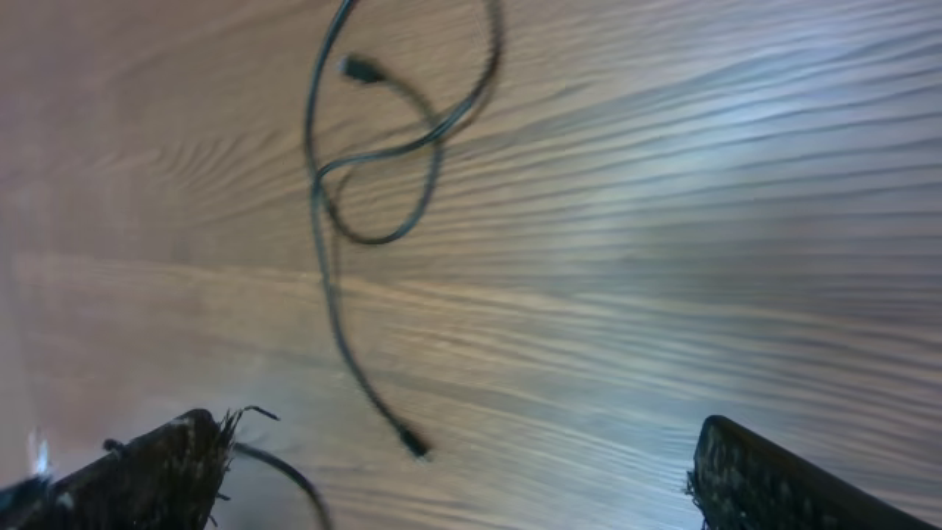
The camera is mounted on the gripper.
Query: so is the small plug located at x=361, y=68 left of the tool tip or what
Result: Yes
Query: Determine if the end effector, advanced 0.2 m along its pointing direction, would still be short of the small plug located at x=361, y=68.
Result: Yes
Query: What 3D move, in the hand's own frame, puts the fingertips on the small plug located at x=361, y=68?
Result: Left 0.077 m; up 0.056 m; forward 0.294 m
